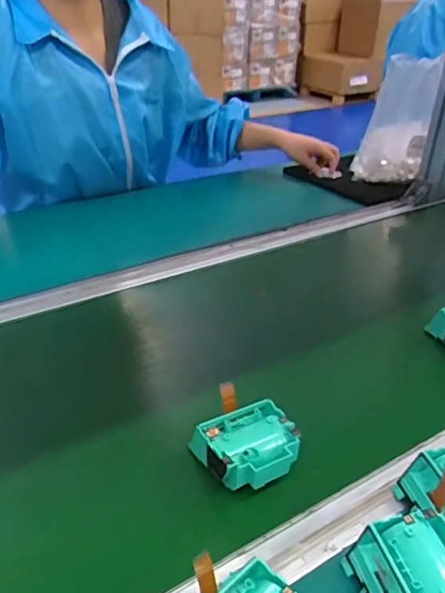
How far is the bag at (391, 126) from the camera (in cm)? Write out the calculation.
Edges: (407, 55), (376, 182)
Physical size: about 25.4 cm
Apparent size = sqrt((407 - 376)^2 + (182 - 55)^2) = 131 px
Focal length: about 540 px
Distance = focal length * physical size / apparent size = 540 * 25.4 / 131 = 104.7 cm
